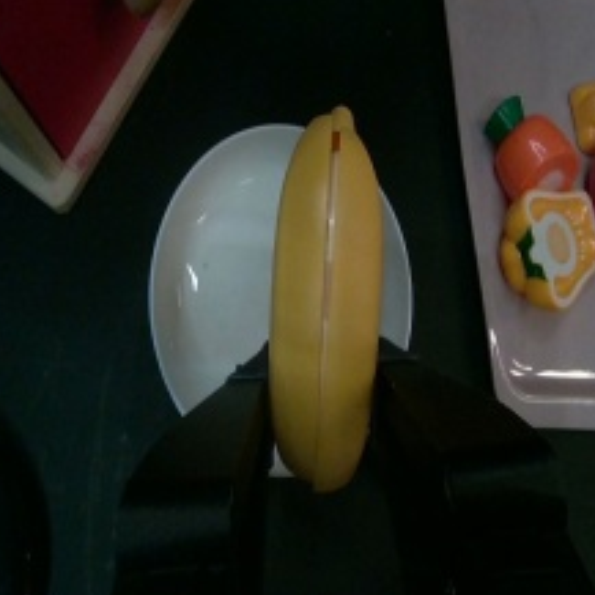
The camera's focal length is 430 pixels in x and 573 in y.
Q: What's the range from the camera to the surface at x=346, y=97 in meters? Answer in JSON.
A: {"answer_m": 0.245}
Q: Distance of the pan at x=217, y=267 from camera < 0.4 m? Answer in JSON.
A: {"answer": true}
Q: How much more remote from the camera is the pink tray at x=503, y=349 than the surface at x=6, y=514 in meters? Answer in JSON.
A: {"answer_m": 0.041}
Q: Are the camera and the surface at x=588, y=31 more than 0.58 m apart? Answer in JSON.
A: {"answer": false}
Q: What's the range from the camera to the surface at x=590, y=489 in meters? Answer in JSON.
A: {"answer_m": 0.230}
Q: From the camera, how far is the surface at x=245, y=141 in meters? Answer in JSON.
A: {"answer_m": 0.200}
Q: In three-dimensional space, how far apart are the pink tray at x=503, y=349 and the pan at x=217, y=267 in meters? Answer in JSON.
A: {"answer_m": 0.153}
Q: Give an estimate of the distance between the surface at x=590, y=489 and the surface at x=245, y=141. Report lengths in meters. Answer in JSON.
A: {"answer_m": 0.230}
